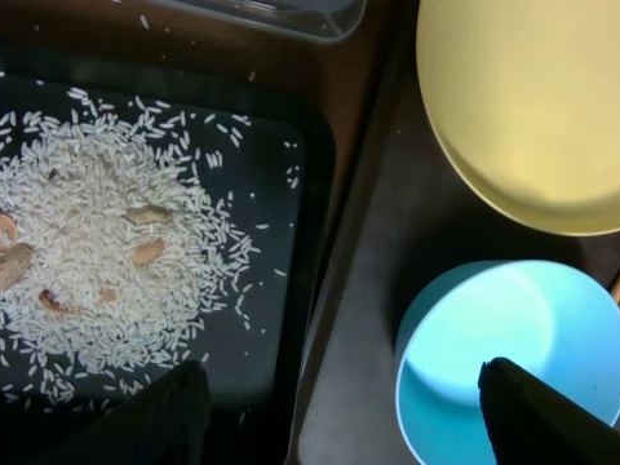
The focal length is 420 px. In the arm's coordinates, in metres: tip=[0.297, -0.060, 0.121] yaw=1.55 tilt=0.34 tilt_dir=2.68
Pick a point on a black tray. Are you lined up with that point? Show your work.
Black tray: at (7, 433)
Spot straight below the gripper: (303, 262)
Error right in the picture ~ -0.154 m
Error up in the picture ~ -0.091 m
Picture right, in the arm's axes = (cos(yaw), sin(yaw)) = (cos(1.55), sin(1.55)) = (0.021, 1.000)
Picture up, in the arm's axes = (-sin(yaw), cos(yaw)) = (-1.000, 0.021)
Move = error right * picture right + error up * picture up = -0.154 * (0.021, 1.000) + (-0.091) * (-1.000, 0.021) = (0.088, -0.156) m
Goal = tip + move = (0.297, -0.060) + (0.088, -0.156) = (0.385, -0.216) m
Distance to move = sqrt(0.088**2 + (-0.156)**2) = 0.179 m
Lined up (within 0.02 m)? 0.179 >= 0.02, so no
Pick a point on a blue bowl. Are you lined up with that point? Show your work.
Blue bowl: at (528, 311)
Spot straight below the gripper: (303, 262)
Error right in the picture ~ 0.133 m
Error up in the picture ~ -0.033 m
Picture right, in the arm's axes = (cos(yaw), sin(yaw)) = (cos(1.55), sin(1.55)) = (0.021, 1.000)
Picture up, in the arm's axes = (-sin(yaw), cos(yaw)) = (-1.000, 0.021)
Move = error right * picture right + error up * picture up = 0.133 * (0.021, 1.000) + (-0.033) * (-1.000, 0.021) = (0.036, 0.132) m
Goal = tip + move = (0.297, -0.060) + (0.036, 0.132) = (0.333, 0.072) m
Distance to move = sqrt(0.036**2 + 0.132**2) = 0.137 m
Lined up (within 0.02 m)? 0.137 >= 0.02, so no
